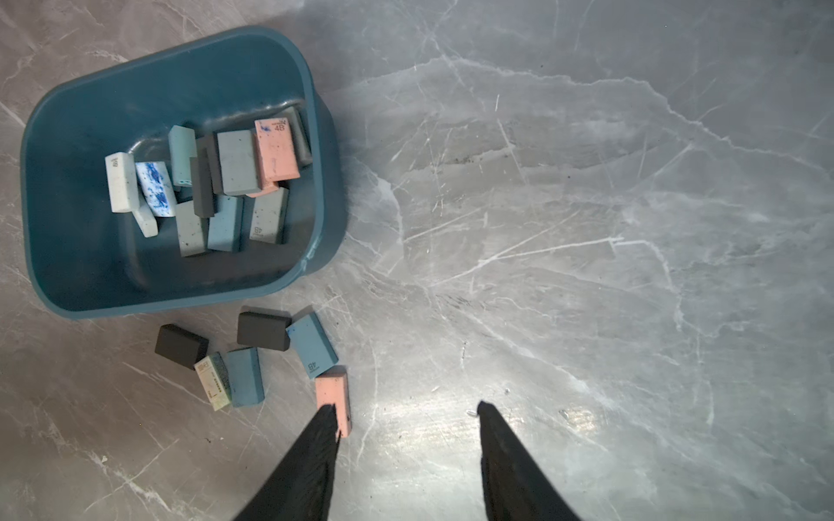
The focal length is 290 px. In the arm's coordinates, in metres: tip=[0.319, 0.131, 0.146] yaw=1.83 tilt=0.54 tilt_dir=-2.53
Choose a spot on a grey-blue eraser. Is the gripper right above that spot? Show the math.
Grey-blue eraser: pixel (308, 339)
Where the gripper would land: (444, 331)
Offset right in the picture: about -0.109 m
Offset up in the picture: about -0.009 m
Picture right, in the arm's axes = (cos(yaw), sin(yaw)) = (cos(1.83), sin(1.83)) = (-0.256, 0.967)
Picture up, in the arm's axes = (-sin(yaw), cos(yaw)) = (-0.967, -0.256)
Move = offset right * picture right + offset up * picture up = -0.109 * (-0.256, 0.967) + (-0.009) * (-0.967, -0.256) = (0.037, -0.103) m
New position = tip + move = (0.319, 0.131) + (0.037, -0.103) = (0.356, 0.028) m
Distance to move = sqrt(0.037^2 + (-0.103)^2) = 0.109 m
Lined up (within 0.02 m)? 0.109 >= 0.02, so no
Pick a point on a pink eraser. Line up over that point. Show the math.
Pink eraser: pixel (279, 165)
Where the gripper would land: (444, 331)
Offset right in the picture: about -0.124 m
Offset up in the picture: about 0.118 m
Picture right, in the arm's axes = (cos(yaw), sin(yaw)) = (cos(1.83), sin(1.83)) = (-0.256, 0.967)
Picture up, in the arm's axes = (-sin(yaw), cos(yaw)) = (-0.967, -0.256)
Move = offset right * picture right + offset up * picture up = -0.124 * (-0.256, 0.967) + 0.118 * (-0.967, -0.256) = (-0.082, -0.150) m
New position = tip + move = (0.319, 0.131) + (-0.082, -0.150) = (0.237, -0.019) m
Distance to move = sqrt((-0.082)^2 + (-0.150)^2) = 0.171 m
Lined up before the move (within 0.02 m)? 0.171 >= 0.02, so no
